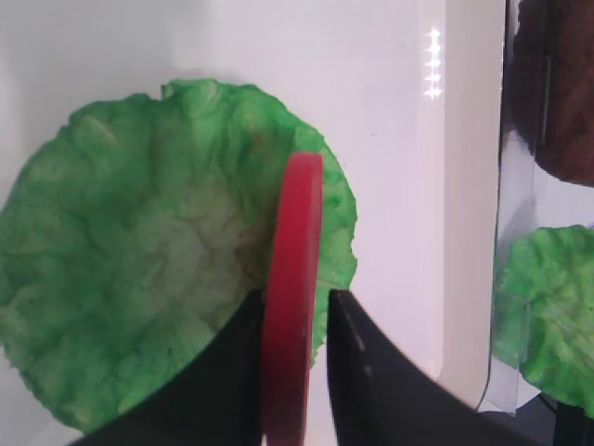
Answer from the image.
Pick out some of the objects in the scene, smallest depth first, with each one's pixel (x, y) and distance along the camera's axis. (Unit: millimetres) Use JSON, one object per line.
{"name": "green lettuce leaf", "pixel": [134, 234], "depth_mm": 134}
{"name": "brown patty", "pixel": [567, 153], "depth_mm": 198}
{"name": "green lettuce leaf", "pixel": [544, 300], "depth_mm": 267}
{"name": "clear plastic container", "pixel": [531, 199], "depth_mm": 276}

